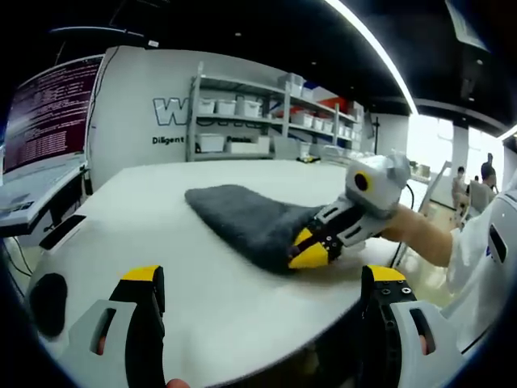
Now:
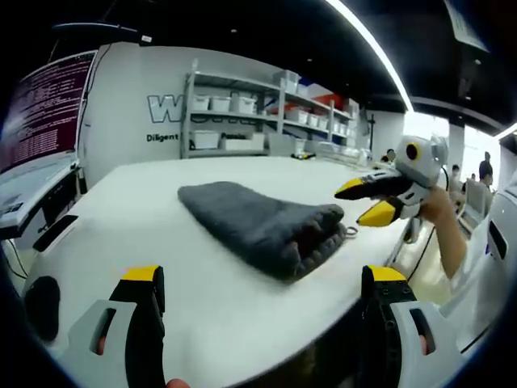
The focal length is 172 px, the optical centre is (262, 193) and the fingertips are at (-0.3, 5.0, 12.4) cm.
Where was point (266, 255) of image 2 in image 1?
[270, 256]
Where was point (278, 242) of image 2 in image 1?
[282, 243]
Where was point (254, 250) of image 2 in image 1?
[259, 251]
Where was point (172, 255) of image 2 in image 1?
[177, 256]
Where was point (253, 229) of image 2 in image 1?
[259, 231]
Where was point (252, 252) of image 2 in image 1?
[257, 253]
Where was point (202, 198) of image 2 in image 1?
[209, 201]
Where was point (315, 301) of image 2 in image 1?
[317, 300]
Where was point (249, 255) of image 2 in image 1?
[254, 255]
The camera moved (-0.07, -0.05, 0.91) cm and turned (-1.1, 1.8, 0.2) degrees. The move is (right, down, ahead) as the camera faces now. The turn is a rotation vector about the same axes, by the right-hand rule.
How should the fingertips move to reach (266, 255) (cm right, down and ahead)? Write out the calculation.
Match in image 1: (270, 256)
Lens distortion: small
Without the rotation = (270, 256) rotated by (1.1, -1.8, -0.2) degrees = (265, 252)
Shift in y = 252 − 255 = -3 px, too small to triangulate
Estimated depth ≈ 19.6 cm
Right of the camera ≈ 0.5 cm
Down from the camera ≈ 7.4 cm
From the fingertips = (right, down, depth) − fingertips = (0.5, 7.4, 19.6) − (-0.3, 5.0, 12.4) = (0.8, 2.4, 7.2) cm
Would closing now pinch that exact spot? no
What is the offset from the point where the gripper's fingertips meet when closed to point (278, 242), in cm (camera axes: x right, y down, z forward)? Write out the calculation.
Match in image 1: (282, 243)
Lens distortion: small
Without the rotation = (282, 243) rotated by (1.1, -1.8, -0.2) degrees = (277, 239)
Shift in y = 239 − 242 = -3 px, too small to triangulate
Estimated depth ≈ 19.3 cm
Right of the camera = (x − centre x) × depth ÷ focal length = (278 − 262) × 19.3 ÷ 172 = 1.8 cm
Down from the camera = (y − centre y) × depth ÷ focal length = (242 − 193) × 19.3 ÷ 172 = 5.5 cm
From the fingertips = (right, down, depth) − fingertips = (1.8, 5.5, 19.3) − (-0.3, 5.0, 12.4) = (2.1, 0.5, 6.9) cm
Would closing now pinch that exact spot? no
